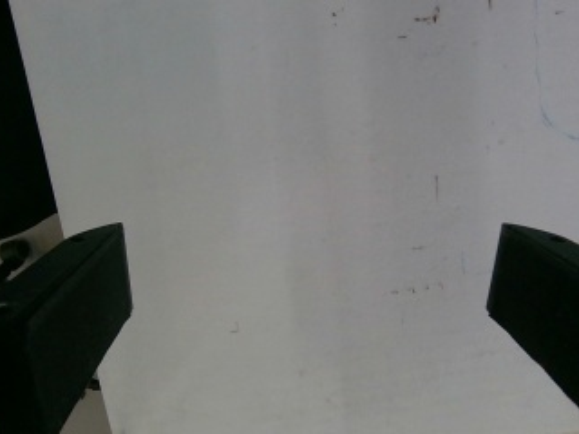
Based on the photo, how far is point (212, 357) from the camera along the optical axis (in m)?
0.262

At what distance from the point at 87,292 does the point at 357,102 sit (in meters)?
0.195

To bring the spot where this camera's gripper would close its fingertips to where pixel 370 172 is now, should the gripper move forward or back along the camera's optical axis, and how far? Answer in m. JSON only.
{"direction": "forward", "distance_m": 0.128}

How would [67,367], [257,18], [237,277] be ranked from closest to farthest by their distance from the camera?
[67,367], [257,18], [237,277]

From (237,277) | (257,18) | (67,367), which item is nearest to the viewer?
(67,367)

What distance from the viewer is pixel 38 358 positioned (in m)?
0.059

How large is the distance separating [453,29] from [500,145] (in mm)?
73

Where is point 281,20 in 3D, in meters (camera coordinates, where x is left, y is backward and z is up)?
(0.005, -0.225, 0.113)

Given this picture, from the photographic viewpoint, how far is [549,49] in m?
0.229

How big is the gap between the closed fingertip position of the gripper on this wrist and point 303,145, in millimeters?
135

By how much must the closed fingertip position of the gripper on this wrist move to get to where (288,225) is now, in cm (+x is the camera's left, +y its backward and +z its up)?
(0.5, -13.4, 0.1)

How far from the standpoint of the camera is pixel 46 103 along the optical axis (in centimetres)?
23.3

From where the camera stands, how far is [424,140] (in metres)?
0.237

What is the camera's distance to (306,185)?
0.242 metres

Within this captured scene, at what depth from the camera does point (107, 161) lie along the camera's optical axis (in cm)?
23.9

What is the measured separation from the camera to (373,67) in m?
0.230

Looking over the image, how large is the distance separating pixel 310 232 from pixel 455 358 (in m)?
0.128

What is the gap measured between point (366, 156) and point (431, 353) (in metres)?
0.136

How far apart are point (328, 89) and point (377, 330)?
155 millimetres

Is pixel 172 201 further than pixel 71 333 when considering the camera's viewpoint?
Yes

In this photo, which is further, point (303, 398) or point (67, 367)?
point (303, 398)

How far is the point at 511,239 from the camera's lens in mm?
93

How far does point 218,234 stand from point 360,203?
0.091 meters

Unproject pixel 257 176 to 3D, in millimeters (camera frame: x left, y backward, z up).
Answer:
(20, -241, 25)

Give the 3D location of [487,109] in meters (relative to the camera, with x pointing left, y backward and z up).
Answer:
(-0.116, -0.234, 0.063)

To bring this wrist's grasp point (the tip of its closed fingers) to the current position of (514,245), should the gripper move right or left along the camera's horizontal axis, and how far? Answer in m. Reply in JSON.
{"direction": "right", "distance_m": 0.048}
